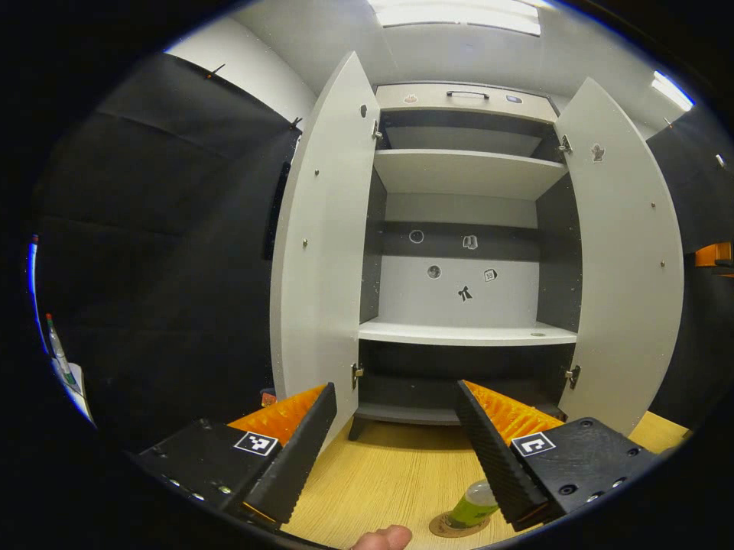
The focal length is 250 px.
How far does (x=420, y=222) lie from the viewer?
0.677 meters

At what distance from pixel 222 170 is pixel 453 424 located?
111.4 cm

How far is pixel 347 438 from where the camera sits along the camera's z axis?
499mm

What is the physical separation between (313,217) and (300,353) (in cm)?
17.4

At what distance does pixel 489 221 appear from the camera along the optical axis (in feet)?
2.069

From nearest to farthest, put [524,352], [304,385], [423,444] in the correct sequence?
[304,385] → [423,444] → [524,352]

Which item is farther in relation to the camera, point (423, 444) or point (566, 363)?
point (423, 444)

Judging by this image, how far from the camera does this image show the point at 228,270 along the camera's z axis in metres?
0.794

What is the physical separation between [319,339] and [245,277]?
0.708 meters

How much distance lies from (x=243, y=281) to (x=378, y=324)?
0.591 metres

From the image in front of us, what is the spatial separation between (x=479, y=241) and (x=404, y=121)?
1.428ft

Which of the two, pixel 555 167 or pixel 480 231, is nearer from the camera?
pixel 555 167

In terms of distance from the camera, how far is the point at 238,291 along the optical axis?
833mm

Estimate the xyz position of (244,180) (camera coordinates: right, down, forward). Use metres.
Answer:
(-0.505, -0.425, 0.828)

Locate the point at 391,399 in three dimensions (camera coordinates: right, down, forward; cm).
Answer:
(4.9, 32.6, 49.7)

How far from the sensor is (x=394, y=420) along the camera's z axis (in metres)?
0.413

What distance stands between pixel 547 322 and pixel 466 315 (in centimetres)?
23.7

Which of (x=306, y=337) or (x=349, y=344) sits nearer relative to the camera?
(x=306, y=337)

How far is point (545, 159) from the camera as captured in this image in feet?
1.508

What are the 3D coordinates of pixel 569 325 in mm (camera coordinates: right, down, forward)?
(440, 126, 391)

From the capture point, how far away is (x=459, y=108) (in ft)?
1.411

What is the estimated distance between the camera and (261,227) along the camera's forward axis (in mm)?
940

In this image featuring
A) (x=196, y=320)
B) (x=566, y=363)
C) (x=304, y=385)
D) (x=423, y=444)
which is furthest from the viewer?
(x=196, y=320)
